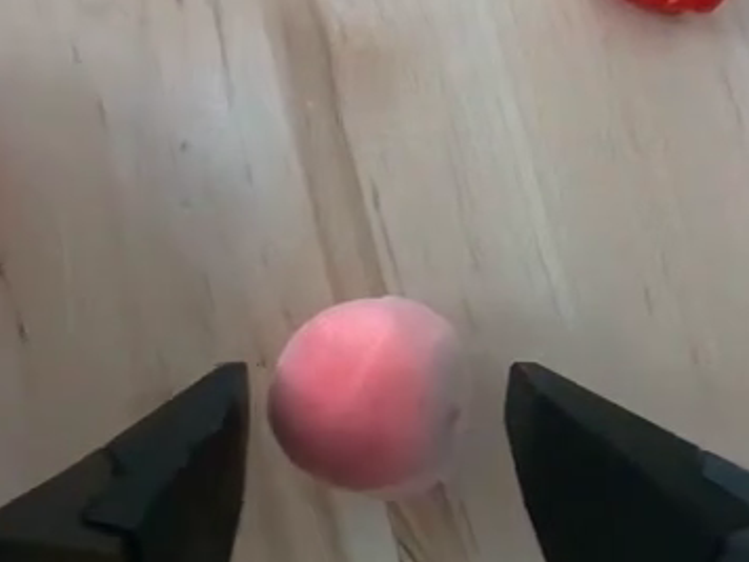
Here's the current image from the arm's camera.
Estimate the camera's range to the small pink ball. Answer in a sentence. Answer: The depth is 9.5 centimetres.
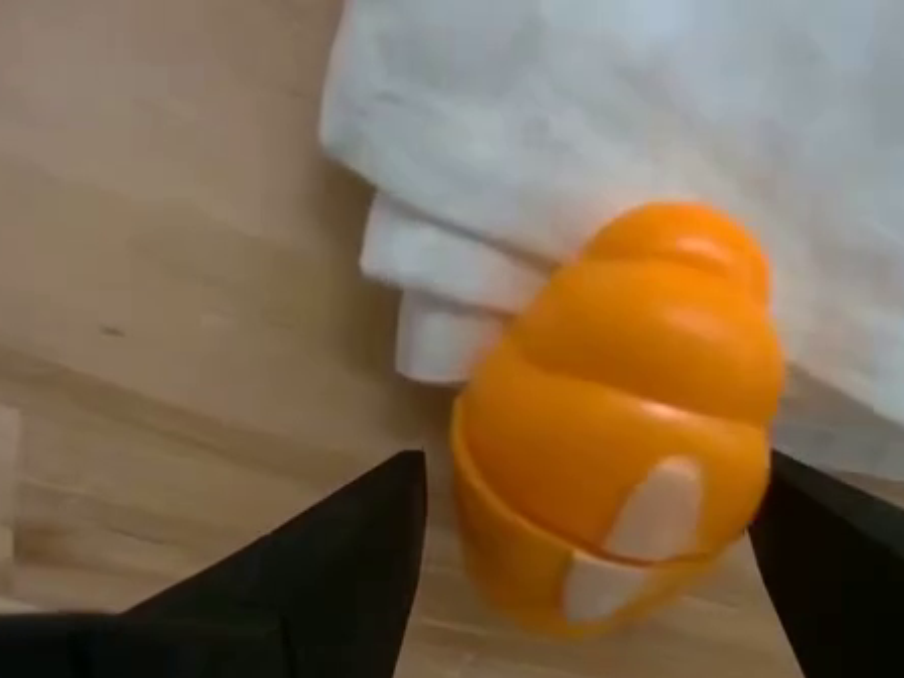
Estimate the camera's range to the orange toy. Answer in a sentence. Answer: The depth is 7.7 centimetres.
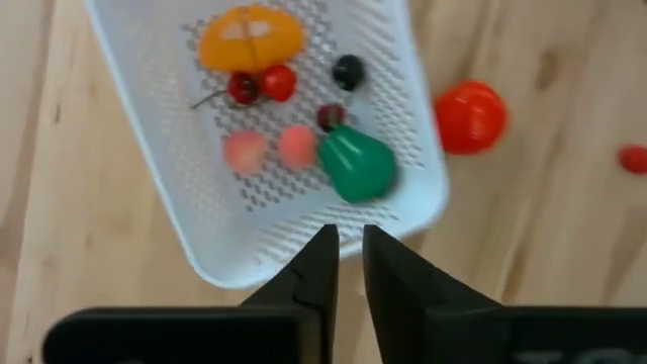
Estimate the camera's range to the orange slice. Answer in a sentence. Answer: The depth is 20.9 centimetres.
